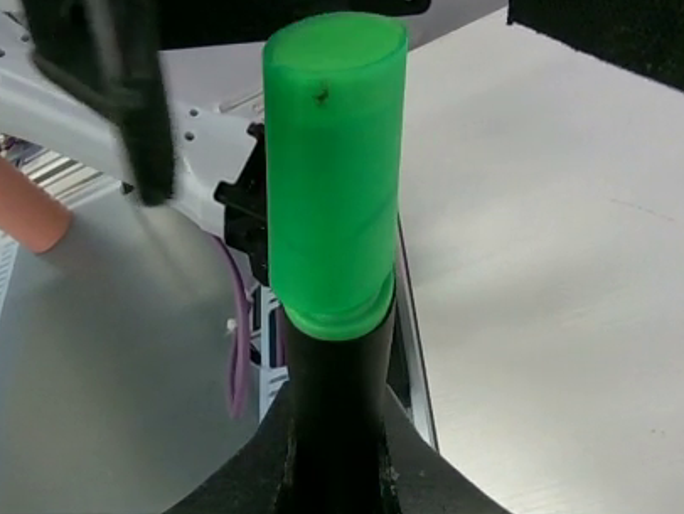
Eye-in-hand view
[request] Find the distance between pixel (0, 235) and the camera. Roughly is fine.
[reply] 32 inches
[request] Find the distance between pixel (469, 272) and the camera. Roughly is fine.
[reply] 18 inches
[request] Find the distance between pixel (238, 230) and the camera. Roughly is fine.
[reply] 15 inches
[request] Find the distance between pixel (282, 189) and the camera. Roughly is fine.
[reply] 3 inches
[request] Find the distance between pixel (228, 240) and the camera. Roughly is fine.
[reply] 16 inches
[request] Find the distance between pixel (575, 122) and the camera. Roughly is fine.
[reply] 20 inches
